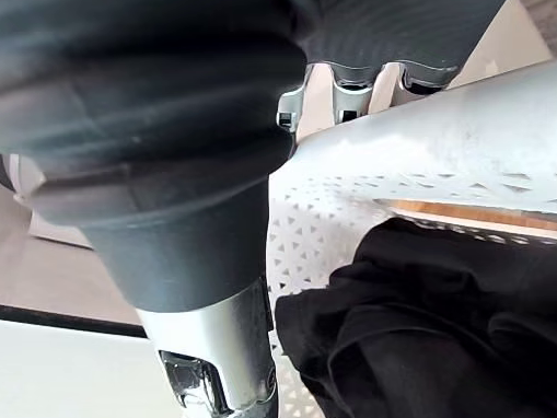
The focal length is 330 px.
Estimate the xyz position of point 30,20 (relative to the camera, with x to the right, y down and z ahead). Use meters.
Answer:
(-0.028, -0.022, 0.041)

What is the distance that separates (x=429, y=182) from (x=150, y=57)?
3.57 inches

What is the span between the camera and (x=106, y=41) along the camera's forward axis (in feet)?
0.14

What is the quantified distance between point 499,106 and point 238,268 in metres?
0.07

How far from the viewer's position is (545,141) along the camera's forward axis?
0.231ft

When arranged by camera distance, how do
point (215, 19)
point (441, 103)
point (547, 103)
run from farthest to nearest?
point (441, 103)
point (547, 103)
point (215, 19)

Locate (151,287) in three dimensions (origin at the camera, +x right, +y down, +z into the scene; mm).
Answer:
(-24, 15, 62)

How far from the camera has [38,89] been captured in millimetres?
47

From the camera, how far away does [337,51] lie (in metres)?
0.08

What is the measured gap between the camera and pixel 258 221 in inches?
2.60

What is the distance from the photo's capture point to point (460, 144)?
0.292ft

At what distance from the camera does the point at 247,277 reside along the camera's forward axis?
0.07 meters

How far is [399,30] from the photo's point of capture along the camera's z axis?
7.2 centimetres

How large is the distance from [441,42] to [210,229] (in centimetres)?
6.8

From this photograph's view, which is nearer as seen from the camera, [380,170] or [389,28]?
[389,28]

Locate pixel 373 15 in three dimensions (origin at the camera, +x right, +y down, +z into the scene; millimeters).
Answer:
(18, -37, 66)

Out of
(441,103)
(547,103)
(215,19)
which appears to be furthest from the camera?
(441,103)

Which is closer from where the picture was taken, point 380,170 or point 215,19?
point 215,19

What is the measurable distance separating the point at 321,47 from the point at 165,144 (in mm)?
44

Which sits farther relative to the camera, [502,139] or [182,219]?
[502,139]

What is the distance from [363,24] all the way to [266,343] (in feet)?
0.24

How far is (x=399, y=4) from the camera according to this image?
6.3 cm

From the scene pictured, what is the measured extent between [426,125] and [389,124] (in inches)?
0.57
